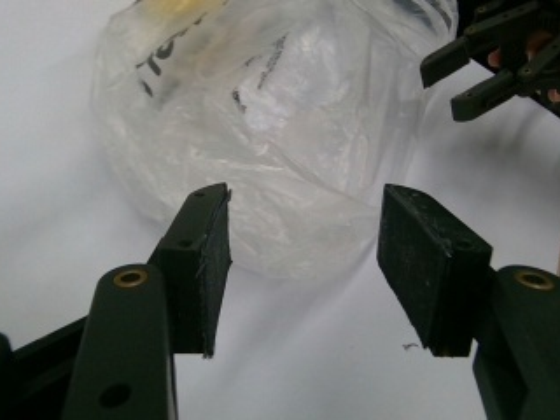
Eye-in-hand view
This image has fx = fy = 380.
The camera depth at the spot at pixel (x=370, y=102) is 356mm.
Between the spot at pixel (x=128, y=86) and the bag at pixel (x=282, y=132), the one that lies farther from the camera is the bag at pixel (x=282, y=132).
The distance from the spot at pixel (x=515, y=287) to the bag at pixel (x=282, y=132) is 248mm.
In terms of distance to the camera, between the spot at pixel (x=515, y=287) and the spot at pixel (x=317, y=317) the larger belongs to the spot at pixel (x=317, y=317).
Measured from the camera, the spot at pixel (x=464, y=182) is 340mm away.
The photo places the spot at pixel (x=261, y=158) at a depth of 191mm.
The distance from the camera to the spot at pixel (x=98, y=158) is 238mm.
